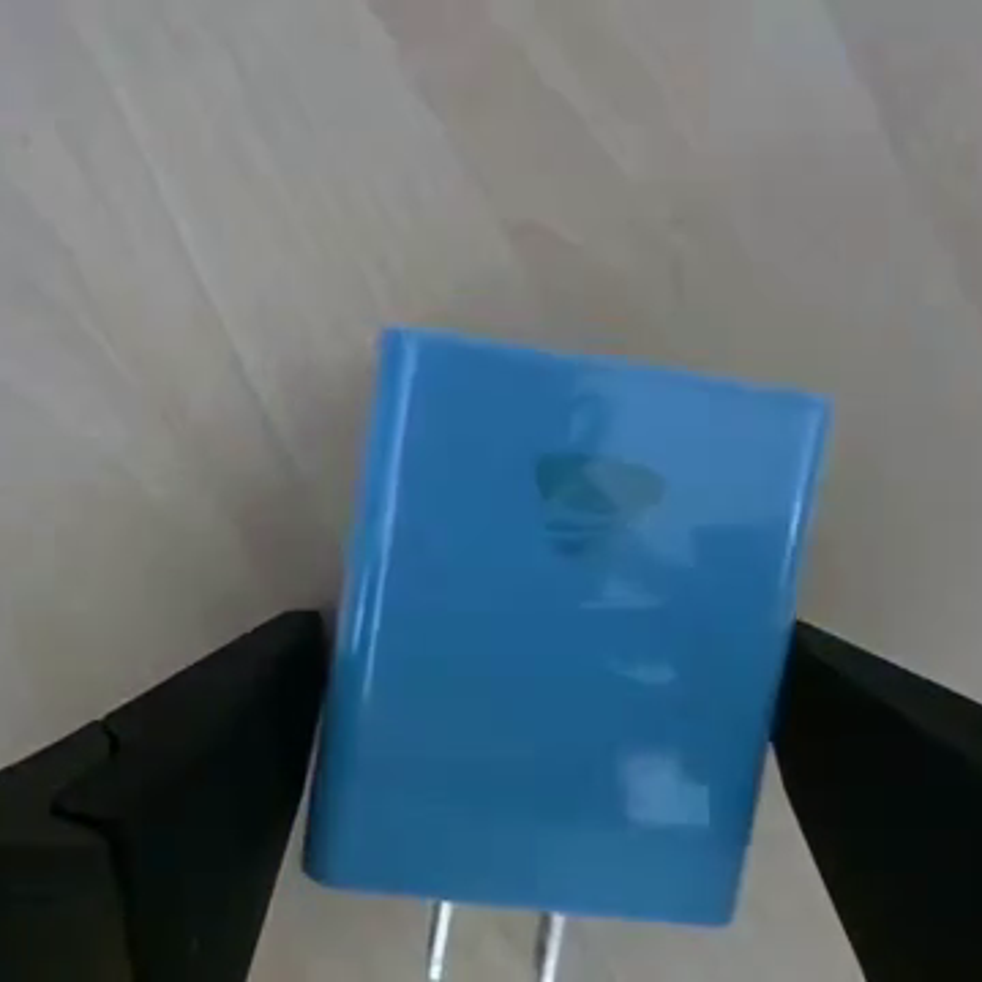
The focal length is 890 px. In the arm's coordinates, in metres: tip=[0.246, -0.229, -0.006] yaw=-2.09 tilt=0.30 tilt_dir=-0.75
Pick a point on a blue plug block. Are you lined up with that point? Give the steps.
Blue plug block: at (574, 628)
Spot straight below the gripper: (537, 653)
Error right in the picture: about 0.000 m
Error up in the picture: about 0.008 m
Picture right, in the arm's axes = (cos(yaw), sin(yaw)) = (cos(-2.09), sin(-2.09)) = (-0.496, -0.868)
Picture up, in the arm's axes = (-sin(yaw), cos(yaw)) = (0.868, -0.496)
Move = error right * picture right + error up * picture up = 0.000 * (-0.496, -0.868) + 0.008 * (0.868, -0.496) = (0.007, -0.004) m
Target = tip + move = (0.246, -0.229) + (0.007, -0.004) = (0.253, -0.233) m
Distance to move = sqrt(0.007^2 + (-0.004)^2) = 0.008 m
Lined up (within 0.02 m)? 0.008 < 0.02, so yes
